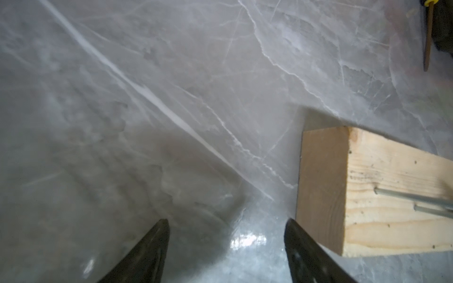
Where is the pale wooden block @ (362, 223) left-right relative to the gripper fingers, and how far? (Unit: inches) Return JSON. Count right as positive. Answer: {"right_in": 3.5}
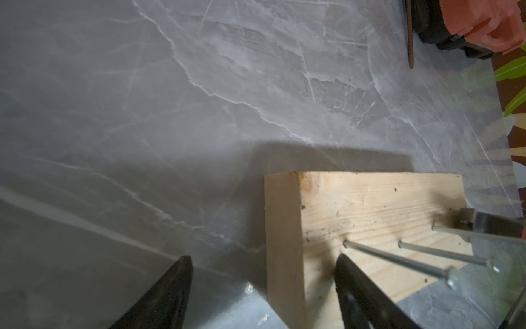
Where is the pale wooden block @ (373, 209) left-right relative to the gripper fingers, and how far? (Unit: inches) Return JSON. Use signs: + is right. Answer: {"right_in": 2.8}
